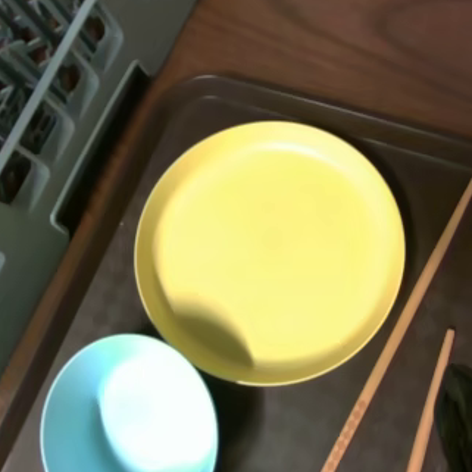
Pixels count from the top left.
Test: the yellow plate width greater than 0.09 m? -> Yep
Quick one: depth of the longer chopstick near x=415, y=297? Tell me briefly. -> From the lens, the longer chopstick near x=415, y=297 is about 0.308 m away.
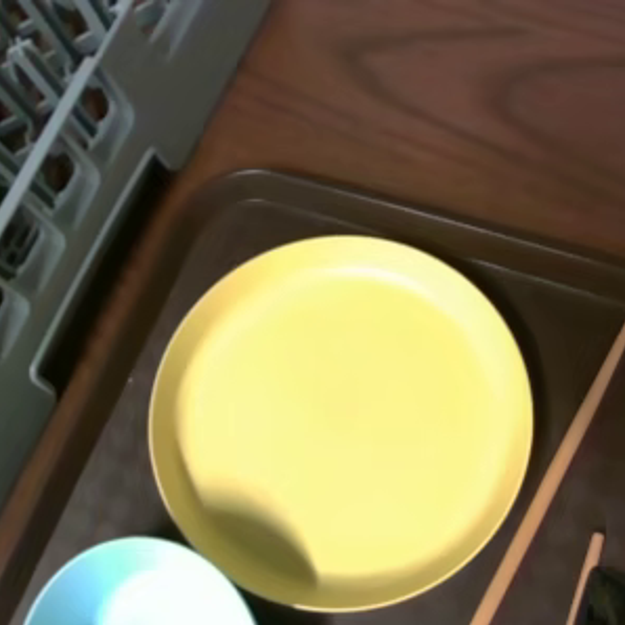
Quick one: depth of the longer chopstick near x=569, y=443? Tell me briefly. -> From the lens, the longer chopstick near x=569, y=443 is about 0.311 m away.
